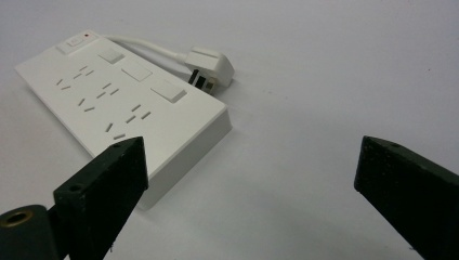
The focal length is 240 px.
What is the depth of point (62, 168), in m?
0.177
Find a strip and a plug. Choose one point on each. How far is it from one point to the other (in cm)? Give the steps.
Strip: at (123, 102), depth: about 18.0 cm
Plug: at (211, 65), depth: about 18.5 cm
Difference in the image plane: about 7.3 cm
Depth difference = 18.5 - 18.0 = 0.5 cm
Distance = sqrt(difference in the image plane^2 + depth difference^2) = sqrt(7.3^2 + 0.5^2) = 7.3 cm
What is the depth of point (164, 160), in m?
0.143
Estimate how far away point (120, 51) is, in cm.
22.6
